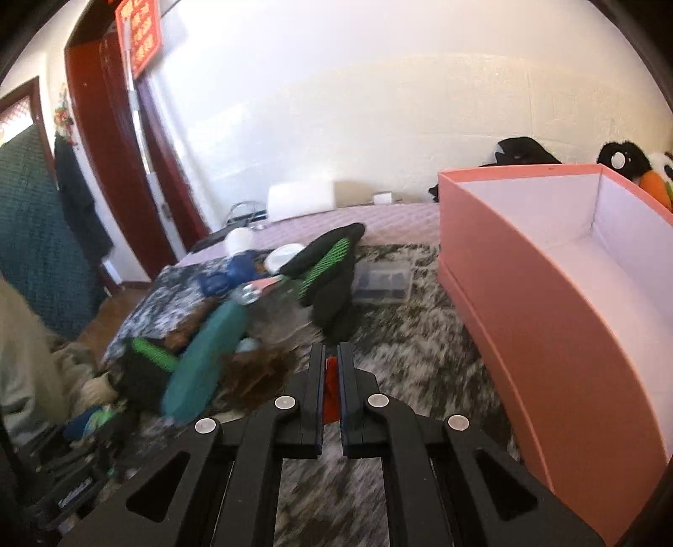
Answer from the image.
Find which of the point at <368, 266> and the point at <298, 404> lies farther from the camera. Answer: point at <368, 266>
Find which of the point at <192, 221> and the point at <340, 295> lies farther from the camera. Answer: point at <192, 221>
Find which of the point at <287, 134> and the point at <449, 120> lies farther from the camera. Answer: point at <287, 134>
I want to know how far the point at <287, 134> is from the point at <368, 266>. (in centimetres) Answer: 44.5
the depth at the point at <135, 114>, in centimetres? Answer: 55.9
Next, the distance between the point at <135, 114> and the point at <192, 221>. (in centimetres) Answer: 48.1
